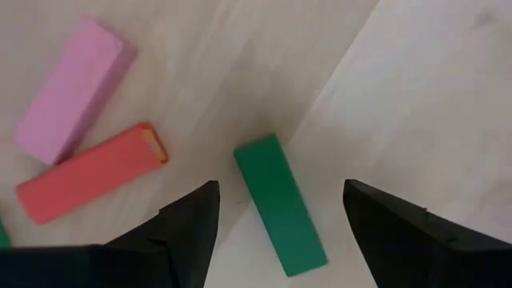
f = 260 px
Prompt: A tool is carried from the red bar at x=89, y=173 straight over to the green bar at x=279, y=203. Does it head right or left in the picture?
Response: Right

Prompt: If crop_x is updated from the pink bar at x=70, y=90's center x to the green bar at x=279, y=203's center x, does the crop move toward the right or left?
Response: Right

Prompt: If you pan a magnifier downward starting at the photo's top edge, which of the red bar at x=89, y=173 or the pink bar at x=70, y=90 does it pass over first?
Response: The pink bar

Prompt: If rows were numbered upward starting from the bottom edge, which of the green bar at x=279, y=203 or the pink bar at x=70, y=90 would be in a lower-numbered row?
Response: The green bar

